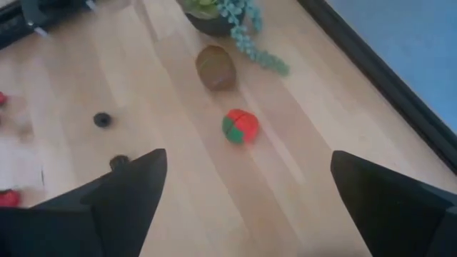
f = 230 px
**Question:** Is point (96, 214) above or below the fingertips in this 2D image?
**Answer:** Below

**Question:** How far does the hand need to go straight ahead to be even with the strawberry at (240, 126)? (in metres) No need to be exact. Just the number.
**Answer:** 0.17

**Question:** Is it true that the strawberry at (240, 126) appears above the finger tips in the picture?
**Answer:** Yes

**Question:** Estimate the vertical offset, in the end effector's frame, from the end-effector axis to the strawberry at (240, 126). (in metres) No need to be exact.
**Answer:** 0.04 down

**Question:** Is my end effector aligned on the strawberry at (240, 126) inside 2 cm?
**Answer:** No

